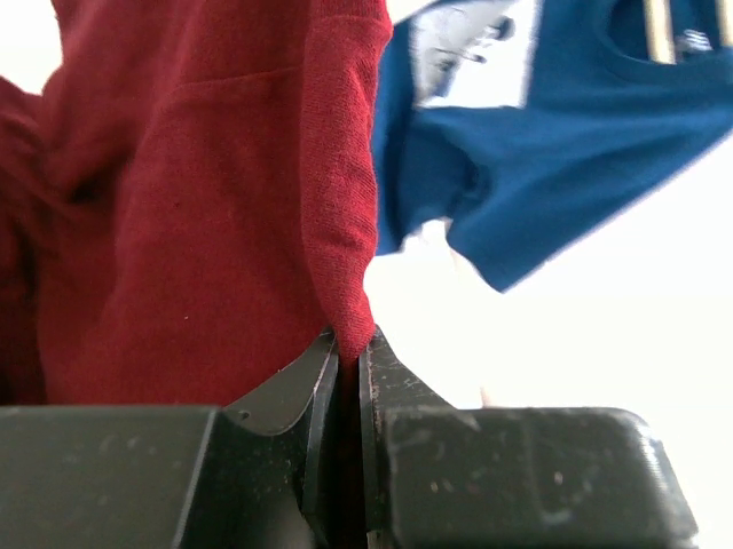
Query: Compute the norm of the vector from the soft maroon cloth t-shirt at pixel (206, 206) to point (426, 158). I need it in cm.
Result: about 43 centimeters
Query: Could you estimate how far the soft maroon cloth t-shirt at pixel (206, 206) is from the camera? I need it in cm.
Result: about 17 centimeters
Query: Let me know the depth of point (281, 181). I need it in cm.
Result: about 16 centimeters
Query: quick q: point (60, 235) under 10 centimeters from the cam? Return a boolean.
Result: false
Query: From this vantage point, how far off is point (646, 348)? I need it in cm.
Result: about 65 centimeters
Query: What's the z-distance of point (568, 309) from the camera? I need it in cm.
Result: about 70 centimeters
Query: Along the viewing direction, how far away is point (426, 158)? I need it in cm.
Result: about 56 centimeters
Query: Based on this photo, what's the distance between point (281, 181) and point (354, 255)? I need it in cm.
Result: about 5 centimeters
